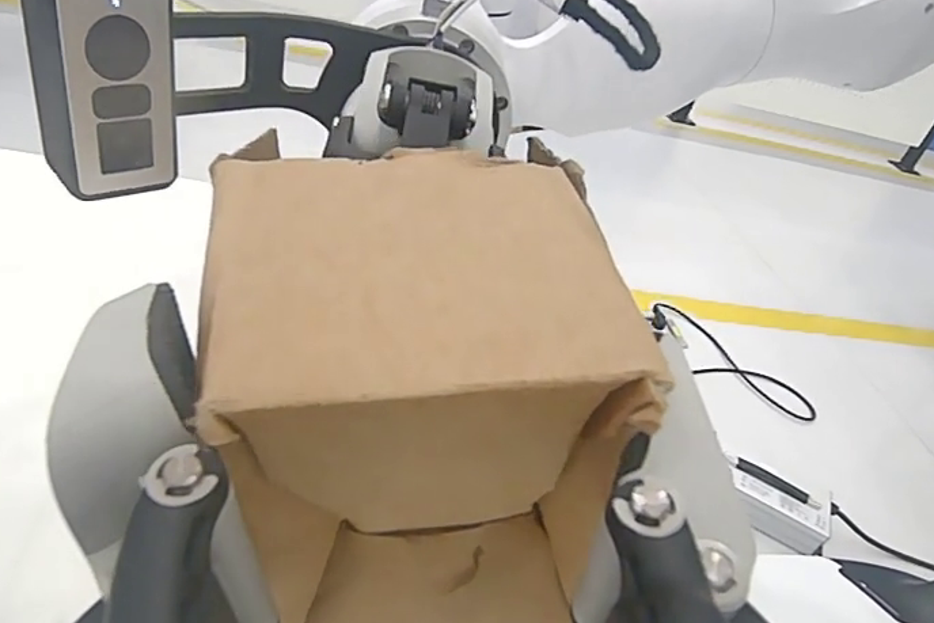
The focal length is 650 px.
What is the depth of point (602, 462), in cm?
10.1
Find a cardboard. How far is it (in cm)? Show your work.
Pixel: (431, 367)
Edges: (199, 401), (661, 418)
Span in pixels = √((661 − 199)² + (418 − 401)²) = 462 px
True span ≈ 6.8 cm
Distance = focal length × true span ÷ span in pixels = 650 × 6.8 ÷ 462 = 9.6 cm
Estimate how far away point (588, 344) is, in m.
0.101
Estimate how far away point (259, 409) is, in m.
0.092
